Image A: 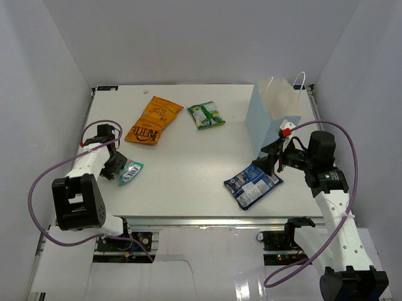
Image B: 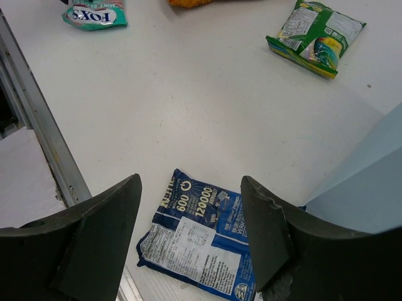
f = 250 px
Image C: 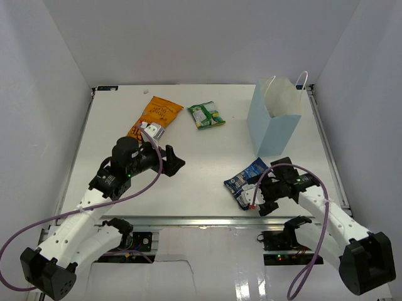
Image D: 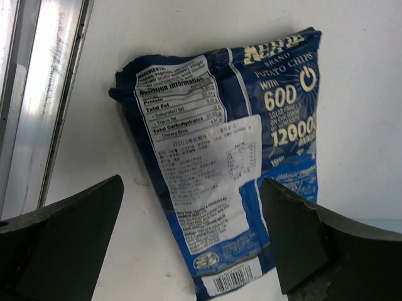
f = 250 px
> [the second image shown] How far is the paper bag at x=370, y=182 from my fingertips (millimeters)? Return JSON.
{"answer_mm": 153}
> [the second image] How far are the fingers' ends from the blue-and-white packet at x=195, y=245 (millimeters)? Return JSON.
{"answer_mm": 195}
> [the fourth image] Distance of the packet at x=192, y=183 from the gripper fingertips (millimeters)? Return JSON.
{"answer_mm": 7}
